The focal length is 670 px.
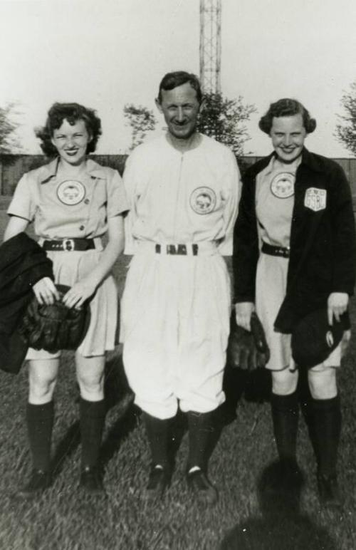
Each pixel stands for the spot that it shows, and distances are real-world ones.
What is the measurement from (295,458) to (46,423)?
4.64 ft

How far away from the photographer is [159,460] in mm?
3768

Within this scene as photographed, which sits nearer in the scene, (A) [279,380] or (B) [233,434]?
(A) [279,380]

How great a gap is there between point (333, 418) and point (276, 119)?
5.26 ft

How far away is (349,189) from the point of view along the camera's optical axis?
11.3 feet

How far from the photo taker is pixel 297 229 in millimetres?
3420

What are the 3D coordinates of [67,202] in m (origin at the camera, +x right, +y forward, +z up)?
(-0.56, 3.41, 0.37)

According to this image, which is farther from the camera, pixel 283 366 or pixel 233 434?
pixel 233 434

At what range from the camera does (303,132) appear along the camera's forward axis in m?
3.48

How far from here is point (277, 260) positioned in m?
3.57

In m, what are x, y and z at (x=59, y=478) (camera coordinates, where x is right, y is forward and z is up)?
(-0.66, 3.71, -1.13)

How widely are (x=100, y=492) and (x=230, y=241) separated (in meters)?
1.52

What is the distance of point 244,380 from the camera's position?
542 cm

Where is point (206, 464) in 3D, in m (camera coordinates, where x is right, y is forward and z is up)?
(0.17, 3.84, -1.09)

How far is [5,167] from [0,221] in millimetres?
17060

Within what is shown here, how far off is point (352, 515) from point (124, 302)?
1.60m

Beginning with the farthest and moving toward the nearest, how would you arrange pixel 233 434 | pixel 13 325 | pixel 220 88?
pixel 220 88
pixel 233 434
pixel 13 325

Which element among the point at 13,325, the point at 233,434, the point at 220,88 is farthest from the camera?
the point at 220,88

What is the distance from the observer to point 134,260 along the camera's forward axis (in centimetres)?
367

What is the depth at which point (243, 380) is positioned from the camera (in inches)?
213

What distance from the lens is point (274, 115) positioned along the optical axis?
11.4 feet

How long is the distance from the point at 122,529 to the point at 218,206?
1702 millimetres
